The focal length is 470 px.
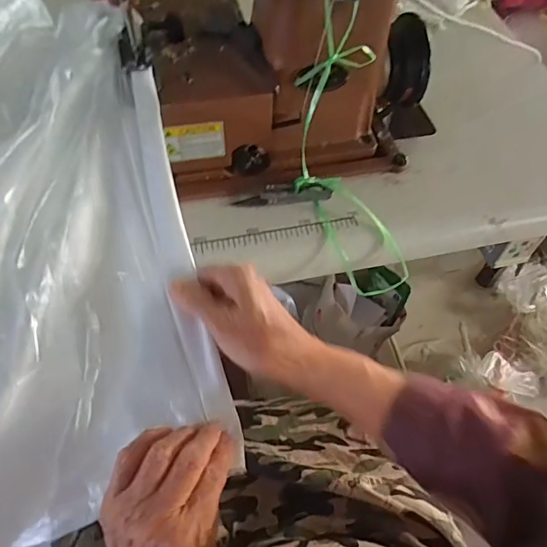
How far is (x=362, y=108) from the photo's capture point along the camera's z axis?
0.485 m

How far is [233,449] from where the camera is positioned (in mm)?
334

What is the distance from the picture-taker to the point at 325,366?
0.325 m

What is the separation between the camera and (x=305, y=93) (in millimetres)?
450

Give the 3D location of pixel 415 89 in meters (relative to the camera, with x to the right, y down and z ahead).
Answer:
(0.152, -0.196, 0.504)

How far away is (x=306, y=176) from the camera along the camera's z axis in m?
0.475

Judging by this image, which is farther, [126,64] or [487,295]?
[487,295]

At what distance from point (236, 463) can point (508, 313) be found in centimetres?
115.6

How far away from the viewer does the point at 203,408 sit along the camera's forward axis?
0.353m

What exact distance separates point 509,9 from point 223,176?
0.916m

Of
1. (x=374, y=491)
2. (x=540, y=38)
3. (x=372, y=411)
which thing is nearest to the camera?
(x=372, y=411)

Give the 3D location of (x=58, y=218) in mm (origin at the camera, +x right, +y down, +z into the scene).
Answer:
(-169, -43, 375)

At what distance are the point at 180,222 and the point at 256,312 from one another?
105 millimetres

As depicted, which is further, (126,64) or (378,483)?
(378,483)

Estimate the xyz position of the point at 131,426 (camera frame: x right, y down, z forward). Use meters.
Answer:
(-0.106, 0.114, 0.351)

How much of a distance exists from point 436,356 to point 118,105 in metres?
0.929

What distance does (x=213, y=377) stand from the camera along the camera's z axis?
0.356 meters

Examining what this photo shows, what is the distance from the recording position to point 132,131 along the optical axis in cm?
39.9

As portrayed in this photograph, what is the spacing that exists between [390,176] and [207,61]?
0.715 feet

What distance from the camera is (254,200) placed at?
0.471m

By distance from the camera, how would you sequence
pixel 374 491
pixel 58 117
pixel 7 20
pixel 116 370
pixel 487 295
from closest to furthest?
pixel 116 370 → pixel 58 117 → pixel 374 491 → pixel 7 20 → pixel 487 295

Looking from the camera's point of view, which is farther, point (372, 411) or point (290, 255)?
point (290, 255)

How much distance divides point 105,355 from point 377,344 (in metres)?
0.717
